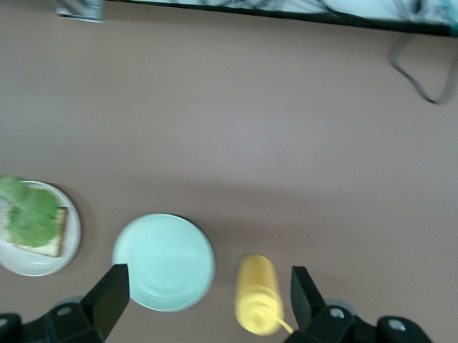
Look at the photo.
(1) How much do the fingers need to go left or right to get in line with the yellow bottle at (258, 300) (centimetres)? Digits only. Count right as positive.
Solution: 5.2
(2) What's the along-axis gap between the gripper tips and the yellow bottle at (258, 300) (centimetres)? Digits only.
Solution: 21.2
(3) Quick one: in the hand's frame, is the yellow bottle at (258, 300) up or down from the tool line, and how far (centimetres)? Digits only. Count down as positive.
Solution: 14.8
